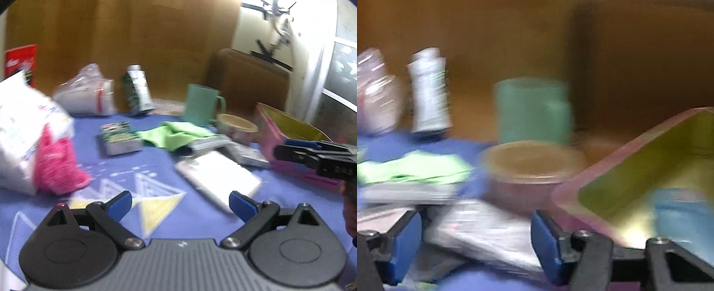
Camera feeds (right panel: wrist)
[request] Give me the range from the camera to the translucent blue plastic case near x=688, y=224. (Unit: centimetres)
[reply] about 24.5 centimetres
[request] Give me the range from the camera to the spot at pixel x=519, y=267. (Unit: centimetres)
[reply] about 23.2 centimetres
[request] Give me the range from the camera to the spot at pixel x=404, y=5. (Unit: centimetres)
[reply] about 50.4 centimetres
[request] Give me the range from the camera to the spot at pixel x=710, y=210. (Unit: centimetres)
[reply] about 26.0 centimetres
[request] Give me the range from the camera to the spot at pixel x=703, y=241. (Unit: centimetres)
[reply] about 22.7 centimetres
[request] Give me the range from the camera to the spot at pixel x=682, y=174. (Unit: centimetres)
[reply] about 38.3 centimetres
